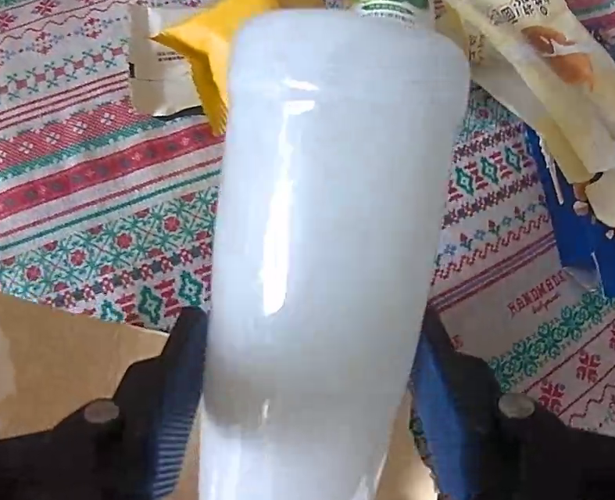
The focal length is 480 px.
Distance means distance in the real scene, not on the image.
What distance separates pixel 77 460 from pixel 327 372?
1.86 inches

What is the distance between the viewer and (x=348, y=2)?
0.197 metres

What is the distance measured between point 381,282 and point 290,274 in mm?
16

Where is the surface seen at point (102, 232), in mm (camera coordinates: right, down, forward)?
(-87, -6, 192)

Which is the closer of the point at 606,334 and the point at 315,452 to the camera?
the point at 315,452

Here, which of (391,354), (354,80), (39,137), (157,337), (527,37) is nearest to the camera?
(354,80)

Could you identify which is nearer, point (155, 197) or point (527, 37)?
point (155, 197)

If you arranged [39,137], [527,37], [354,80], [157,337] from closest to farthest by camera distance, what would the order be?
[354,80], [157,337], [39,137], [527,37]

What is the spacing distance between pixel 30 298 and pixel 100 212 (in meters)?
0.049

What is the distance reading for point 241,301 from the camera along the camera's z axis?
8.9cm

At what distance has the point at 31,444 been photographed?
70mm

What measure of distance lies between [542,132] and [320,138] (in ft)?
0.594

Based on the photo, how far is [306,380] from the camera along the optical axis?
0.088 meters

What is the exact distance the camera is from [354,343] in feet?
0.284

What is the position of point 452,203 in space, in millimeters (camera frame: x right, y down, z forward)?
(70, -21, 224)

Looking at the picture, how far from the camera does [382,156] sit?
0.246ft

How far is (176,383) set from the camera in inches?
3.43

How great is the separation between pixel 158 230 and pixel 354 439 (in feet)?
0.436

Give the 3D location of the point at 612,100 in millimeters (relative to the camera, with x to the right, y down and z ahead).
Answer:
(171, -79, 220)

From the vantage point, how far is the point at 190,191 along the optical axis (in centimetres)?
20.5

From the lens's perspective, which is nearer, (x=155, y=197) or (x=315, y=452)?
(x=315, y=452)

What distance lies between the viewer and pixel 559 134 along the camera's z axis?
0.677 ft

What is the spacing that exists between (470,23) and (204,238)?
16.2 centimetres
